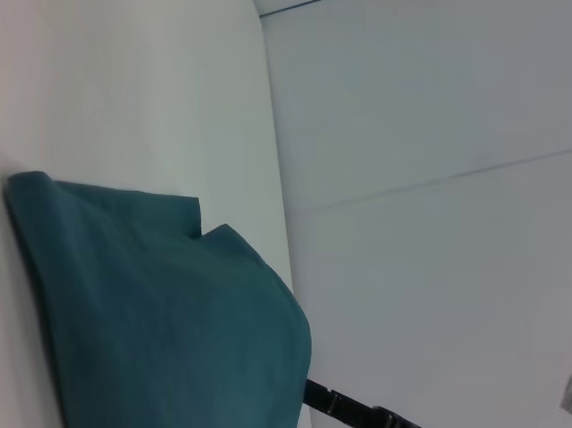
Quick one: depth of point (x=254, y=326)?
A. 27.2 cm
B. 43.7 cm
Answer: B
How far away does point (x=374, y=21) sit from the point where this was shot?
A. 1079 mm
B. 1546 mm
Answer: A
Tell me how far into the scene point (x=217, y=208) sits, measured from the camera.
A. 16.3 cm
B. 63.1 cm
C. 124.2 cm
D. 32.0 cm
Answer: B
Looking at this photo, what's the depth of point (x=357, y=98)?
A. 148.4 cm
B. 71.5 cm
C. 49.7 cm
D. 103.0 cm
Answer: D
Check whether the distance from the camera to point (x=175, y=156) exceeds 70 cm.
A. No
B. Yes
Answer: A
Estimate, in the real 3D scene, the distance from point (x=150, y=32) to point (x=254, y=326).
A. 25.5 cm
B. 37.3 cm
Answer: A
